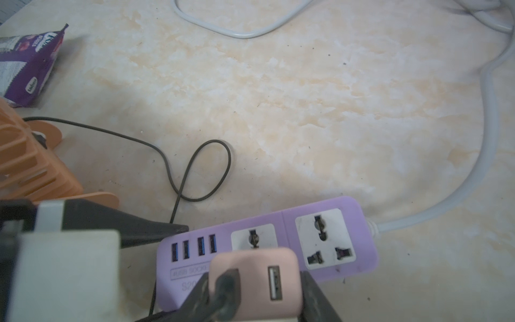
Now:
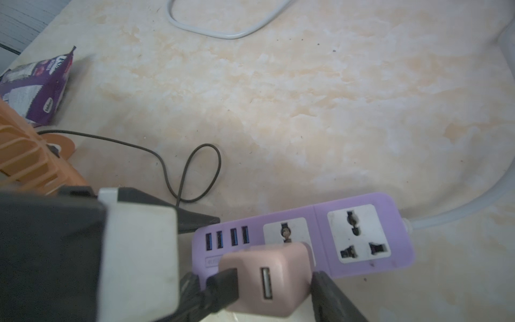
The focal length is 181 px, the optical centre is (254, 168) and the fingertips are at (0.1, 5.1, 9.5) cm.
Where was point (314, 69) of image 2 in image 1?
[324, 79]
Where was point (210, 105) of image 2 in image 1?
[215, 104]
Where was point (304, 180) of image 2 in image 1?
[310, 192]
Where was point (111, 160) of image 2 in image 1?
[102, 153]
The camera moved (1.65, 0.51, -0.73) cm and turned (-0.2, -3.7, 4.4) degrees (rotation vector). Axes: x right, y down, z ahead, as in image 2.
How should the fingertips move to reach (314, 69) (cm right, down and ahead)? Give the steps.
In image 1: (324, 79)
Lens distortion: small
With the camera's turn undone = (324, 79) rotated by (0.2, 3.7, -4.4) degrees = (331, 70)
Disparity in x = 331 - 314 = 17 px
Pixels from centre = 331 - 254 = 77 px
Depth = (focal length * move right - pixels from centre * move ahead) / disparity = (181 * 1.65 - 77 * (-0.73)) / 17 = (298.65 - (-56.21)) / 17 = 354.86 / 17 = 20.9 cm
Right of the camera ≈ 6.9 cm
Down from the camera ≈ -10.7 cm
From the fingertips = (right, down, depth) - fingertips = (6.9, -10.7, 20.9) - (0.1, 5.1, 9.5) = (6.8, -15.8, 11.4) cm
Is that point where the fingertips would close? no
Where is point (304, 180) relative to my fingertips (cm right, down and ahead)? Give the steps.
In image 1: (310, 192)
Lens distortion: small
With the camera's turn undone = (310, 192) rotated by (0.2, 3.7, -4.4) degrees = (325, 187)
Disparity in x = 325 - 304 = 21 px
Pixels from centre = 325 - 254 = 71 px
Depth = (focal length * move right - pixels from centre * move ahead) / disparity = (181 * 1.65 - 71 * (-0.73)) / 21 = (298.65 - (-51.83)) / 21 = 350.48 / 21 = 16.7 cm
Right of the camera = (x - centre x) * depth / focal length = (304 - 254) * 16.7 / 181 = 4.6 cm
Down from the camera = (y - centre y) * depth / focal length = (180 - 168) * 16.7 / 181 = 1.1 cm
From the fingertips = (right, down, depth) - fingertips = (4.6, 1.1, 16.7) - (0.1, 5.1, 9.5) = (4.5, -4.0, 7.2) cm
Is that point where the fingertips would close? no
